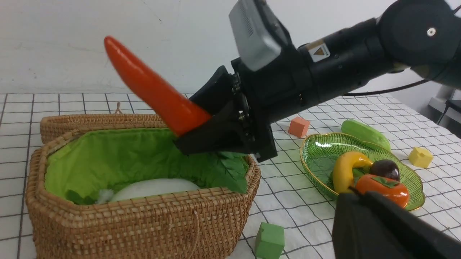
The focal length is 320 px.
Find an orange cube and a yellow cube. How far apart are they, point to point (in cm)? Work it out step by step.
Orange cube: pixel (299, 126), depth ≈ 78.0 cm
Yellow cube: pixel (420, 157), depth ≈ 77.2 cm
Offset across the image ≈ 29.3 cm
Depth offset = 78.0 - 77.2 = 0.8 cm
Straight-line distance = √(offset across the image² + depth offset²) = √(29.3² + 0.8²) = 29.3 cm
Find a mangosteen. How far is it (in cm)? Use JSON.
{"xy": [385, 169], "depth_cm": 62.1}
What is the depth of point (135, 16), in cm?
71.7
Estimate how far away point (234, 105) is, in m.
0.285
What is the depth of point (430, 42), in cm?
26.3
